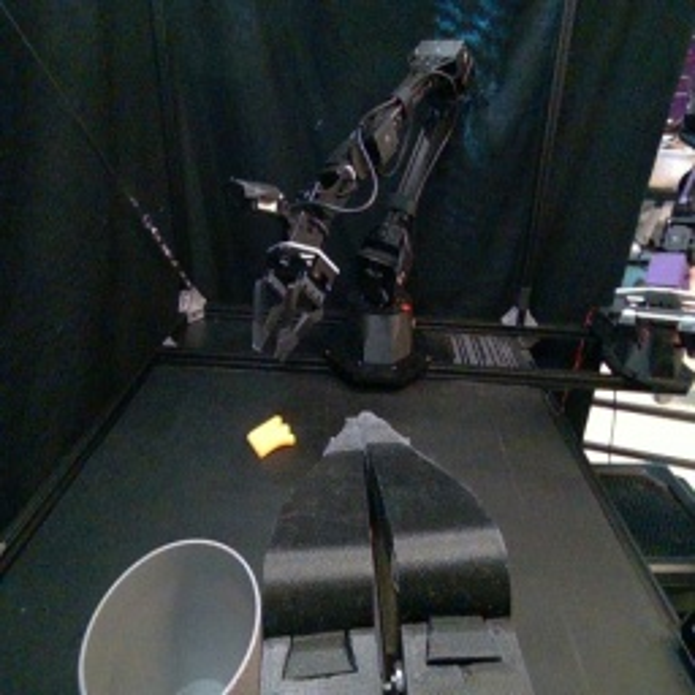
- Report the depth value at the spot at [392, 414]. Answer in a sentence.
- From the lens, the spot at [392, 414] is about 72.3 centimeters away.
